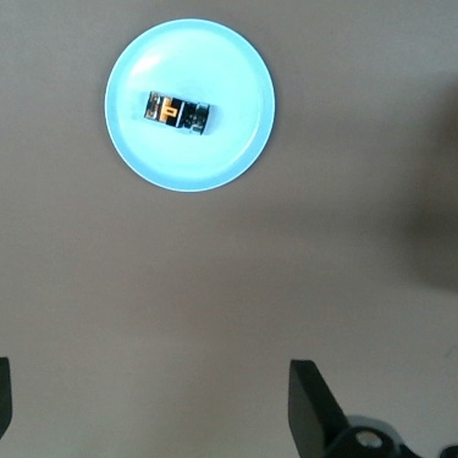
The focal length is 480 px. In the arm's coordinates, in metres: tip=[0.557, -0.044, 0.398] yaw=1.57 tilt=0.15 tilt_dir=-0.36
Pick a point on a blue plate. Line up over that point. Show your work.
Blue plate: pixel (196, 61)
Where the gripper would land: (188, 185)
Gap right in the image ≈ 0.010 m
Gap up in the image ≈ 0.136 m
Image right, in the arm's axes = (cos(yaw), sin(yaw)) = (cos(1.57), sin(1.57)) = (0.001, 1.000)
Image up, in the arm's axes = (-sin(yaw), cos(yaw)) = (-1.000, 0.001)
Move = gap right × image right + gap up × image up = 0.010 × (0.001, 1.000) + 0.136 × (-1.000, 0.001) = (-0.136, 0.010) m
Goal = tip + move = (0.557, -0.044) + (-0.136, 0.010) = (0.421, -0.034) m
Distance to move = √((-0.136)² + 0.010²) = 0.136 m
Lined up before the move (within 0.02 m)? 0.136 ≥ 0.02, so no
